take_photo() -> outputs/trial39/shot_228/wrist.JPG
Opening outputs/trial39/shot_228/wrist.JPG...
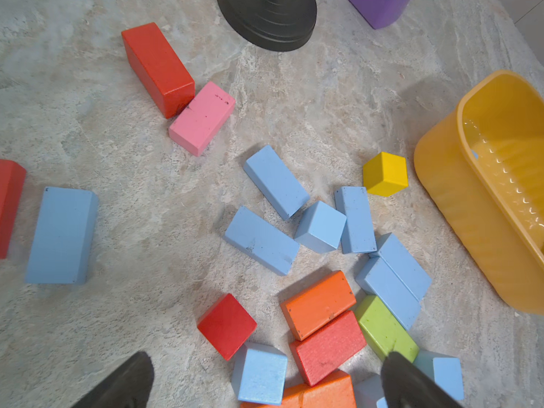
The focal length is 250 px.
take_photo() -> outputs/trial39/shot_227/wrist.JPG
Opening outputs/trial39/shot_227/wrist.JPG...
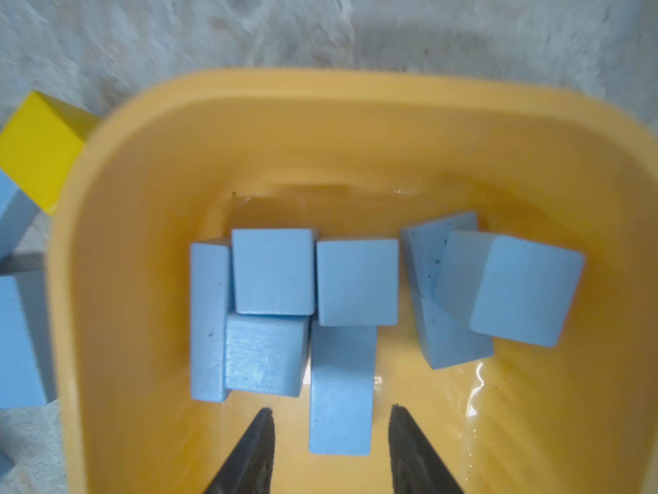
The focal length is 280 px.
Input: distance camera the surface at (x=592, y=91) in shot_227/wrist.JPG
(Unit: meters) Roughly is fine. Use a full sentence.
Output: In camera coordinates, the surface at (x=592, y=91) in shot_227/wrist.JPG has a depth of 0.12 m.
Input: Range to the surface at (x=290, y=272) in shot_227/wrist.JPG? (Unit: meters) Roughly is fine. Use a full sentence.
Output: As far as I can tell, the surface at (x=290, y=272) in shot_227/wrist.JPG is 0.10 m from the camera.
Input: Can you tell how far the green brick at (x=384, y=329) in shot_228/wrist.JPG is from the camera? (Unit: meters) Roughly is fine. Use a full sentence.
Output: Looking through the camera, the green brick at (x=384, y=329) in shot_228/wrist.JPG is about 0.20 m away.
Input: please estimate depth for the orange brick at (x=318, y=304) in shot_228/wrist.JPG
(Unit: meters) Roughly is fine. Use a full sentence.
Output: The photo places the orange brick at (x=318, y=304) in shot_228/wrist.JPG at a depth of 0.19 m.
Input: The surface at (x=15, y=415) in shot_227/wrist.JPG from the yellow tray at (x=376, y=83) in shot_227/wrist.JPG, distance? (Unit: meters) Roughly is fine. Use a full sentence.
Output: The distance of the surface at (x=15, y=415) in shot_227/wrist.JPG from the yellow tray at (x=376, y=83) in shot_227/wrist.JPG is about 0.24 m.
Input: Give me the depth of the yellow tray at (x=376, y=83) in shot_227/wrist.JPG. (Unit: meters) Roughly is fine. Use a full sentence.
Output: Seen from the camera, the yellow tray at (x=376, y=83) in shot_227/wrist.JPG lies at a depth of 0.06 m.
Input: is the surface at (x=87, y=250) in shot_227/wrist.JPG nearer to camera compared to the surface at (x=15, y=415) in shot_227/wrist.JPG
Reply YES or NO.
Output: YES
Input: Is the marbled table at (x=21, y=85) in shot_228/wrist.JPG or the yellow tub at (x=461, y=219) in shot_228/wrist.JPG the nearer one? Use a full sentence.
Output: Of the marbled table at (x=21, y=85) in shot_228/wrist.JPG and the yellow tub at (x=461, y=219) in shot_228/wrist.JPG, the one in front from the camera's view is the marbled table.
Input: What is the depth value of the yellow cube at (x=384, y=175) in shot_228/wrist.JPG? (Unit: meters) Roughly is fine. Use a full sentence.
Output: The depth of the yellow cube at (x=384, y=175) in shot_228/wrist.JPG is 0.23 m.
